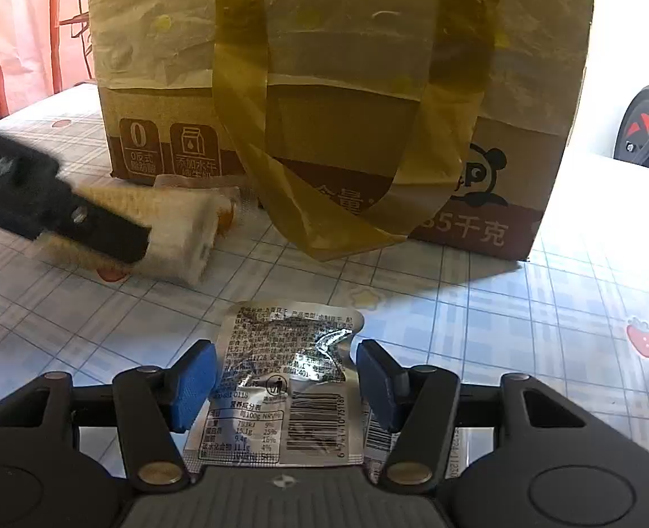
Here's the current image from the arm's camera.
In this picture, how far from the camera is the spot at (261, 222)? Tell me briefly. Close to 0.254m.
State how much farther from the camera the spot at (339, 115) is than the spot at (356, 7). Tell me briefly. Looks like 0.036m.
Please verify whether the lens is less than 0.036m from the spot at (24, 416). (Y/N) N
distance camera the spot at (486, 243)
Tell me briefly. I'd say 0.233m.
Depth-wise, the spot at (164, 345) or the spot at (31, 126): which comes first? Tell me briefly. Going with the spot at (164, 345).
